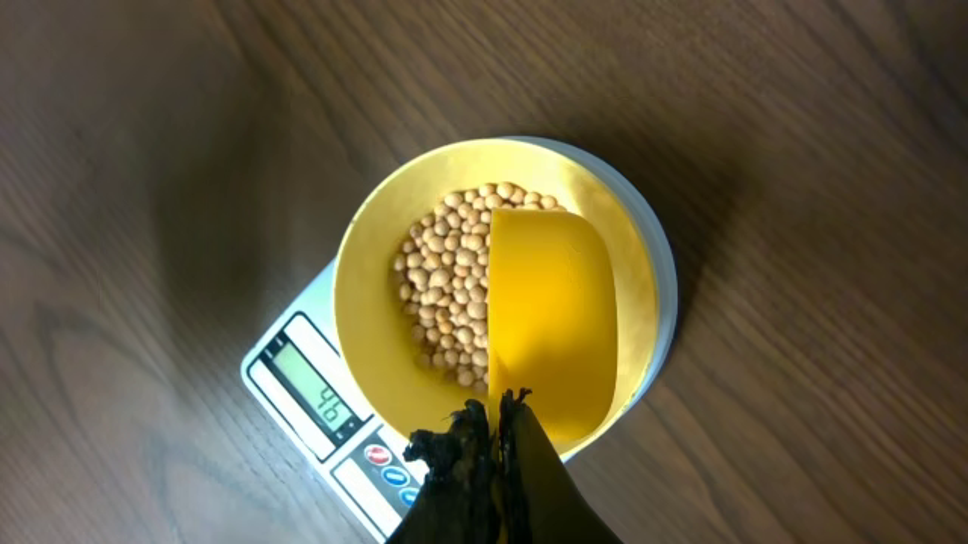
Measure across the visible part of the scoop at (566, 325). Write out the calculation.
Physical span ≈ 3.1 cm
Opposite edges: (489, 325), (616, 325)
Span in pixels = 616 − 489 = 127 px
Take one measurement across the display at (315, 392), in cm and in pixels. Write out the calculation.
Physical span ≈ 5.2 cm
Opposite edges: (279, 350), (343, 423)
Span in pixels = √((343 − 279)² + (423 − 350)²) = 97 px
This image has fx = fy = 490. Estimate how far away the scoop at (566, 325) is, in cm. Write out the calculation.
Depth = focal length × physical span / span in pixels = 490 × 3.1 / 127 = 12.0 cm
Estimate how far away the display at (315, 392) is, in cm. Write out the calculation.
Depth = focal length × physical span / span in pixels = 490 × 5.2 / 97 = 26.3 cm
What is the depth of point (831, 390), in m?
0.231
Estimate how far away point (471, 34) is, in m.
0.253
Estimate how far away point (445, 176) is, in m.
0.191
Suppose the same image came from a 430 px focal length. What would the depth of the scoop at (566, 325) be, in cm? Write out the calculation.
Depth = focal length × physical span / span in pixels = 430 × 3.1 / 127 = 10.5 cm
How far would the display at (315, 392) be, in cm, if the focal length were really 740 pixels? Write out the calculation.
Depth = focal length × physical span / span in pixels = 740 × 5.2 / 97 = 39.7 cm
